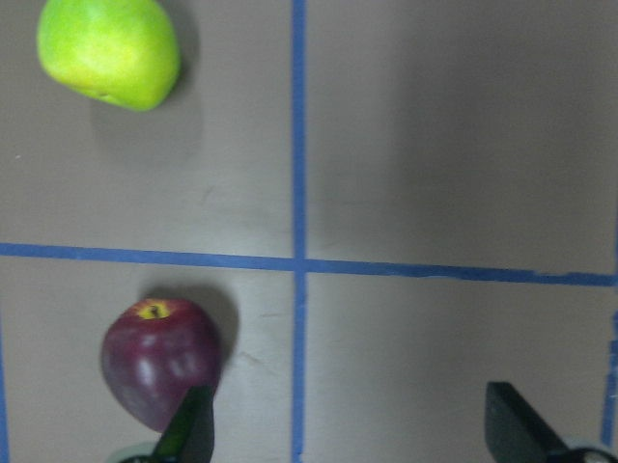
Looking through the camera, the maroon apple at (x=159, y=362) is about 11.3 inches away.
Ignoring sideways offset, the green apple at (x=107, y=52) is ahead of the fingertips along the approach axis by 4.2 inches.
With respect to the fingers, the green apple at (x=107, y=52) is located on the left.
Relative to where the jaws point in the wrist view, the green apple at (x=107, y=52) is 5.8 inches up.
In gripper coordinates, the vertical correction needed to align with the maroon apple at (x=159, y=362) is 1.6 inches down.
